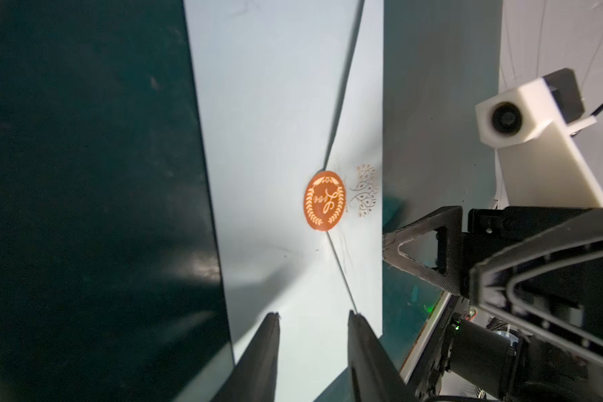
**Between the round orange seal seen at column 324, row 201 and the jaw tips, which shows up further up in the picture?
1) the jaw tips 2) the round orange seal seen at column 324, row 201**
2) the round orange seal seen at column 324, row 201

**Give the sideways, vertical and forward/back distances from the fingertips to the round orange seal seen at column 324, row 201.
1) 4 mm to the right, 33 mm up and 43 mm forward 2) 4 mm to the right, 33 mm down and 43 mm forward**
1) 4 mm to the right, 33 mm up and 43 mm forward

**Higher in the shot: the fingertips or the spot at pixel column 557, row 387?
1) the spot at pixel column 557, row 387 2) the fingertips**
2) the fingertips

